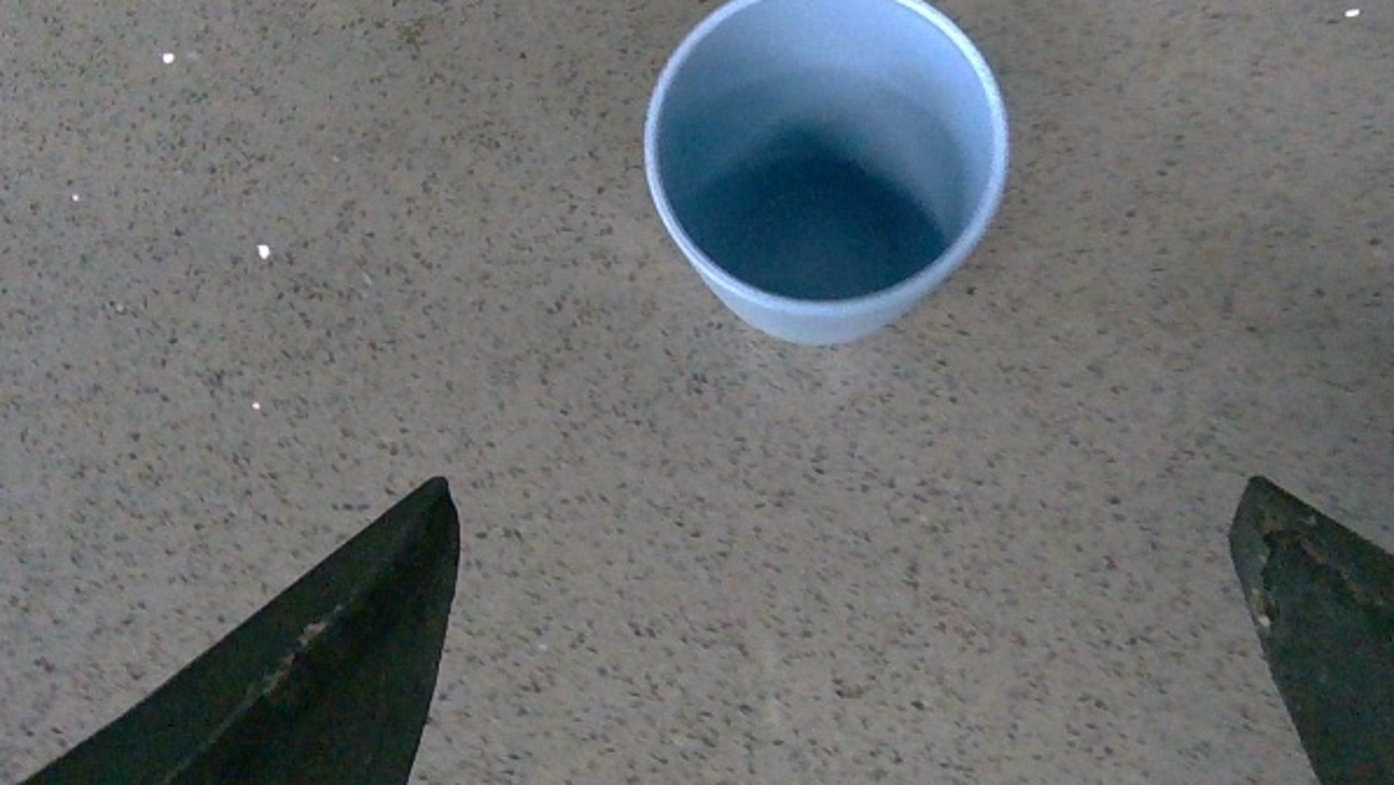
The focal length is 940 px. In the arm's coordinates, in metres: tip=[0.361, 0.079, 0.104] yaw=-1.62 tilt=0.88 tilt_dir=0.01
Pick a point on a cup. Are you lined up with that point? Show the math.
Cup: at (827, 120)
Spot straight below the gripper: (811, 607)
Error right in the image ≈ 0.005 m
Error up in the image ≈ 0.127 m
Image right, in the arm's axes = (cos(yaw), sin(yaw)) = (cos(-1.62), sin(-1.62)) = (-0.049, -0.999)
Image up, in the arm's axes = (-sin(yaw), cos(yaw)) = (0.999, -0.049)
Move = error right * image right + error up * image up = 0.005 * (-0.049, -0.999) + 0.127 * (0.999, -0.049) = (0.127, -0.011) m
Goal = tip + move = (0.361, 0.079) + (0.127, -0.011) = (0.488, 0.068) m
Distance to move = sqrt(0.127^2 + (-0.011)^2) = 0.127 m
Lined up (within 0.02 m)? 0.127 >= 0.02, so no
